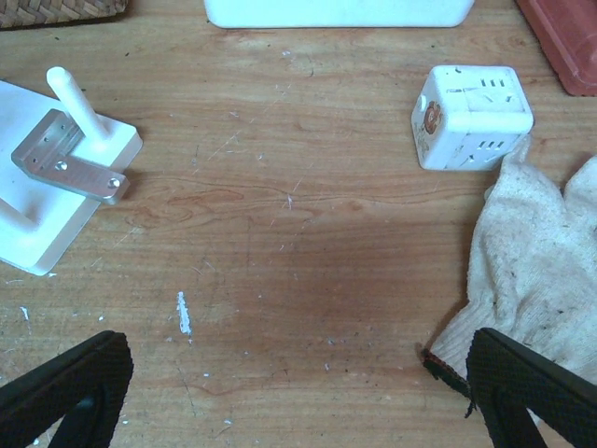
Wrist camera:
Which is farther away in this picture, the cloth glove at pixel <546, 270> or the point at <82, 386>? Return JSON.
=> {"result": "cloth glove at pixel <546, 270>"}
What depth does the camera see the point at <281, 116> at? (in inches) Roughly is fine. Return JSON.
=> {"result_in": 12}
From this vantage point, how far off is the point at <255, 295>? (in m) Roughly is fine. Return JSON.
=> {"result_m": 0.23}
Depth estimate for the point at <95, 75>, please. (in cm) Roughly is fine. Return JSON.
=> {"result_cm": 31}
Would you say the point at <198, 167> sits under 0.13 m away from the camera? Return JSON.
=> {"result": false}
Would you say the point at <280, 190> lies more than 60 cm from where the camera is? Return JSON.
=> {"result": false}
